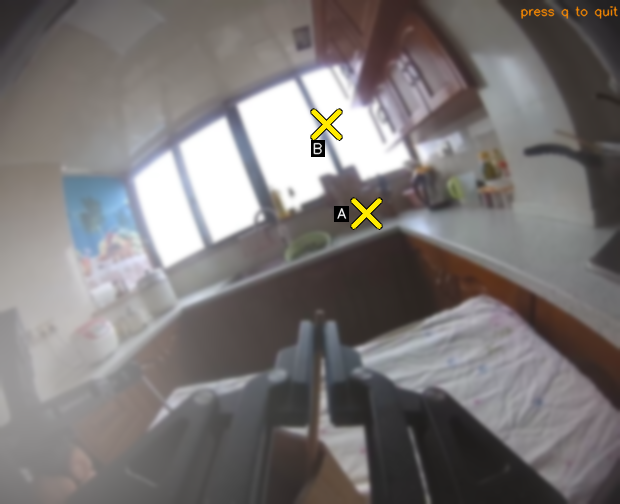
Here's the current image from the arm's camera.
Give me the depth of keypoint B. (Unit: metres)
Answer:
1.77 m.
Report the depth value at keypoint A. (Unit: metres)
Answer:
1.55 m.
